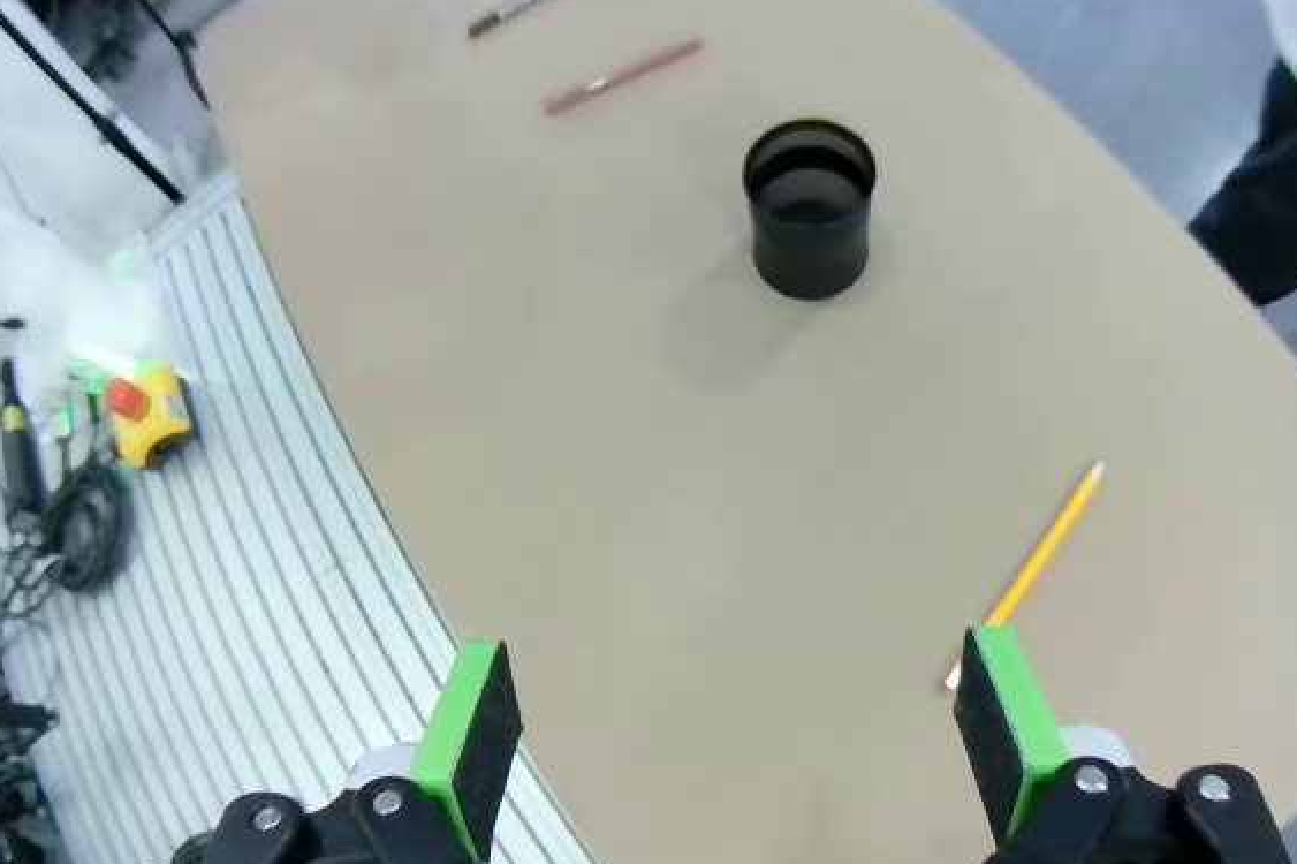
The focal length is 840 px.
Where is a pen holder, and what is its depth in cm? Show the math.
Location: (807, 171)
Opposite edges: (809, 120), (809, 298)
Span in pixels = 298 - 120 = 178 px
True span ≈ 12.0 cm
Depth = focal length × true span / span in pixels = 840 × 12.0 / 178 = 56.6 cm
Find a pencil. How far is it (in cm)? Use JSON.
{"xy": [1079, 498], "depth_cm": 51.3}
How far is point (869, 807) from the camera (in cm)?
47.5
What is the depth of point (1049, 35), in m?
1.796
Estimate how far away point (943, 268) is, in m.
0.578
